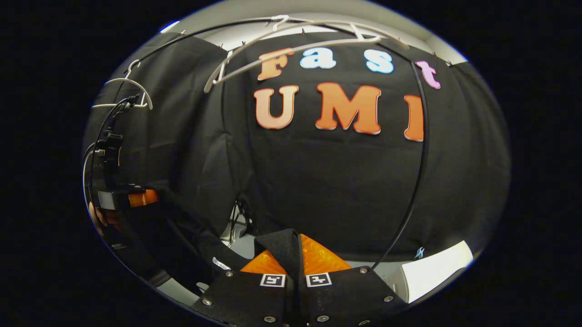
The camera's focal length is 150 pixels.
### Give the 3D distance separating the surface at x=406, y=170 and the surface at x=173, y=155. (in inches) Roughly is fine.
Just about 60 inches.

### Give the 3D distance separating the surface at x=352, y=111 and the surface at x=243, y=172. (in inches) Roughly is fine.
Just about 36 inches.

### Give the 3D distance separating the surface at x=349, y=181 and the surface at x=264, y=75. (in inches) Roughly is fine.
Just about 41 inches.

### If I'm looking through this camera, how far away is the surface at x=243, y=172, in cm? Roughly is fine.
The depth is 110 centimeters.

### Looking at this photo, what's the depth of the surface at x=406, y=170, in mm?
Its depth is about 664 millimeters.

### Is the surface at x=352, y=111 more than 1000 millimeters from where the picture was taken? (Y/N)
N.

